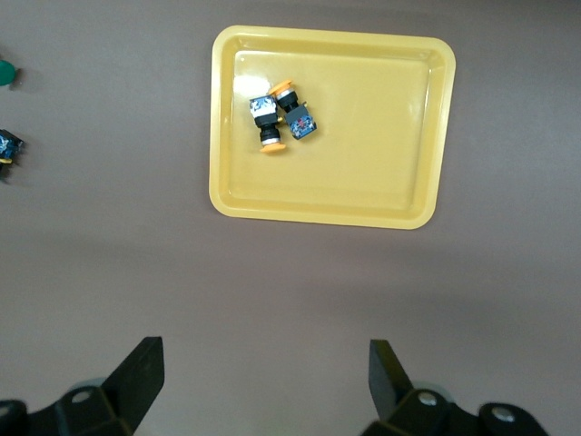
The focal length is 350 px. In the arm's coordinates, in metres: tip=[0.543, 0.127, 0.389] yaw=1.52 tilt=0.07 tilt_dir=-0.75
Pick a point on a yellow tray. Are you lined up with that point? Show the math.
Yellow tray: at (376, 91)
Going straight down, the gripper lands at: (294, 217)
Gap right in the picture: about 0.121 m
Gap up in the picture: about 0.184 m
Picture right, in the arm's axes = (cos(yaw), sin(yaw)) = (cos(1.52), sin(1.52)) = (0.051, 0.999)
Picture up, in the arm's axes = (-sin(yaw), cos(yaw)) = (-0.999, 0.051)
Move = gap right * picture right + gap up * picture up = 0.121 * (0.051, 0.999) + 0.184 * (-0.999, 0.051) = (-0.178, 0.130) m
Goal = tip + move = (0.543, 0.127) + (-0.178, 0.130) = (0.365, 0.257) m
Distance to move = sqrt((-0.178)^2 + 0.130^2) = 0.220 m
Lined up (within 0.02 m)? 0.220 >= 0.02, so no
